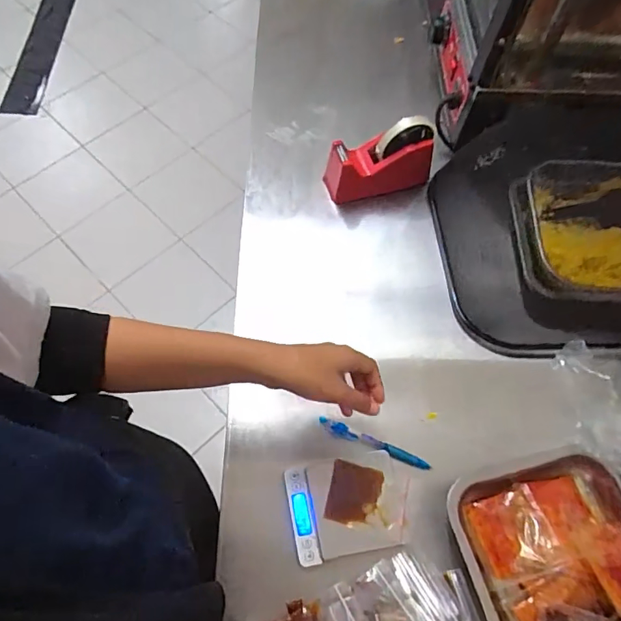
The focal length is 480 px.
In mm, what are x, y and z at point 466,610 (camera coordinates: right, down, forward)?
(159, 308, 488)

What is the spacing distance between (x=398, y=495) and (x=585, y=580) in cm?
19.7

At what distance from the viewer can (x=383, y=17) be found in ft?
3.317

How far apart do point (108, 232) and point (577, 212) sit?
1.420m

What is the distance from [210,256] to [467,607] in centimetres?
136.1

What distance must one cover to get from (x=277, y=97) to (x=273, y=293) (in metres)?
0.391

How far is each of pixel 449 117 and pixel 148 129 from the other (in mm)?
1338

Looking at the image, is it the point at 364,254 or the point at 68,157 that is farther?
the point at 68,157

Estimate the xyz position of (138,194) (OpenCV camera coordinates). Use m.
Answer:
(-0.626, -0.421, 1.705)

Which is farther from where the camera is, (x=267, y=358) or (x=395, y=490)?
(x=395, y=490)

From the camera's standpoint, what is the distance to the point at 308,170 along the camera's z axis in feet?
2.598

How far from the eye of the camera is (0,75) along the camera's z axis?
6.201ft

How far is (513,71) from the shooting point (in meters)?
0.673

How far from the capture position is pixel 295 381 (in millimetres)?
433

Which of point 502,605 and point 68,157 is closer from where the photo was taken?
point 502,605

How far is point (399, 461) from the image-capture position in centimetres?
56.6

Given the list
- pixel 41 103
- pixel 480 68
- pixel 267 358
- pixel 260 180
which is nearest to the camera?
pixel 267 358

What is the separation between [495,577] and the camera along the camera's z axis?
0.505 m

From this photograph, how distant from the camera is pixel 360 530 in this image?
0.511 metres

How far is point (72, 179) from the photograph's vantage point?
5.631 ft

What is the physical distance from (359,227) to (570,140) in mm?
303

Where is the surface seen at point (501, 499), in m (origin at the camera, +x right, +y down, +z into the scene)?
(0.211, 0.210, 0.534)

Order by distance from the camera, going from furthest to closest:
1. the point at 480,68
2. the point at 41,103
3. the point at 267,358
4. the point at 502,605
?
the point at 41,103 → the point at 480,68 → the point at 502,605 → the point at 267,358
